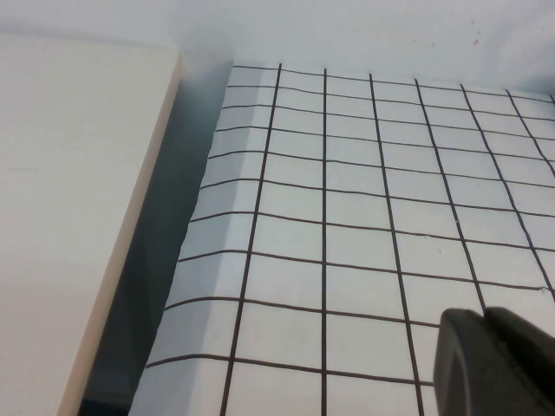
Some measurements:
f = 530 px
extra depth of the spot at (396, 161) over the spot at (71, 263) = 15.1 centimeters
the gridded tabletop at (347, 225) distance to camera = 41.5 centimeters
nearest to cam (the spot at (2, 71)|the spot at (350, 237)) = the spot at (350, 237)
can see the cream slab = yes
